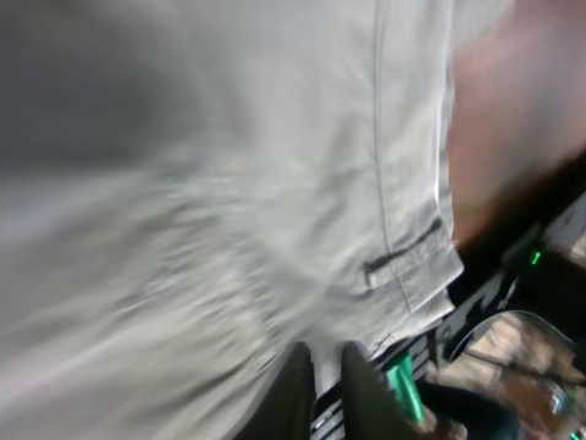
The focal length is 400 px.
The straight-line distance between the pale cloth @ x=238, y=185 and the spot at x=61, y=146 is 6.2 centimeters.
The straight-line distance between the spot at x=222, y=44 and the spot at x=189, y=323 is 11.9 centimeters.
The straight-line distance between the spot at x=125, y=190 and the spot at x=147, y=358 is 8.2 centimeters.
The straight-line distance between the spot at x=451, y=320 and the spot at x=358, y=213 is 12.3 centimeters.
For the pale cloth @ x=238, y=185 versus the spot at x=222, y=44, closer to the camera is the spot at x=222, y=44.
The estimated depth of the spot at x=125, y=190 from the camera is 14.2 centimeters.
